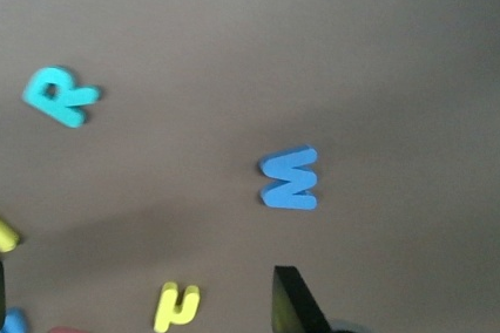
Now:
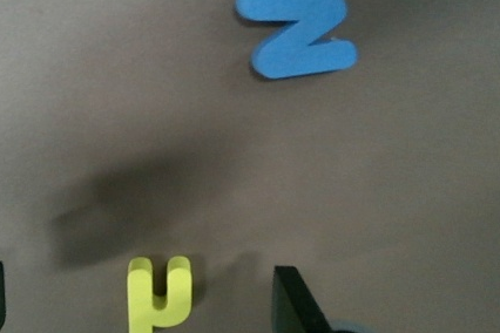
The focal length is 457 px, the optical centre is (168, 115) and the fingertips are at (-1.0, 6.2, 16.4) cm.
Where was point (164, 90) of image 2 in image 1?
[210, 197]
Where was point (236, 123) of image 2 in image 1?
[244, 222]
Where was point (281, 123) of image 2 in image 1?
[269, 228]
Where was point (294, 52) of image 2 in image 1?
[284, 196]
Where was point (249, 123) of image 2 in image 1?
[251, 224]
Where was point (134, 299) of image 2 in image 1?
[163, 304]
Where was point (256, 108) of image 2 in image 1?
[257, 217]
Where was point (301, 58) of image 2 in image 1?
[287, 199]
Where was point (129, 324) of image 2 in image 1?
[156, 317]
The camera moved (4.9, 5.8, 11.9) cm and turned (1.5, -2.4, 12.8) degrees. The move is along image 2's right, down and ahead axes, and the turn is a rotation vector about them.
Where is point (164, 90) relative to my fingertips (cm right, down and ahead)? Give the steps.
Same point in image 1: (210, 197)
Lens distortion: small
With the camera's turn undone = (210, 197) rotated by (-1.5, 2.4, -12.8) degrees = (248, 196)
Shift in y = 196 - 90 = 106 px
Pixels from centre = 196 - 115 = 81 px
Depth = (focal length · move down - pixels from centre · move ahead) / shift = (457 · 5.8 - 81 · 11.9) / 106 = (2650.6 - 963.9) / 106 = 1686.7 / 106 = 15.9 cm
Right of the camera = (x - centre x) · depth / focal length = (164 - 168) · 15.9 / 457 = -0.1 cm
Down from the camera = (y - centre y) · depth / focal length = (90 - 115) · 15.9 / 457 = -0.9 cm
From the fingertips = (right, down, depth) - fingertips = (-0.1, -0.9, 15.9) - (-1.0, 6.2, 16.4) = (0.9, -7.1, -0.5) cm
Would closing now pinch that exact spot? no
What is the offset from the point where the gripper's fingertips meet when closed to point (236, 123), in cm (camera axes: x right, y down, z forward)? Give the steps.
Same point in image 1: (244, 222)
Lens distortion: small
With the camera's turn undone = (244, 222) rotated by (-1.5, 2.4, -12.8) degrees = (288, 214)
Shift in y = 214 - 123 = 91 px
Pixels from centre = 214 - 115 = 99 px
Depth = (focal length · move down - pixels from centre · move ahead) / shift = (457 · 5.8 - 99 · 11.9) / 91 = (2650.6 - 1178.1) / 91 = 1472.5 / 91 = 16.2 cm
Right of the camera = (x - centre x) · depth / focal length = (236 - 168) · 16.2 / 457 = 2.4 cm
Down from the camera = (y - centre y) · depth / focal length = (123 - 115) · 16.2 / 457 = 0.3 cm
From the fingertips = (right, down, depth) - fingertips = (2.4, 0.3, 16.2) - (-1.0, 6.2, 16.4) = (3.4, -5.9, -0.2) cm
Would closing now pinch that exact spot? no
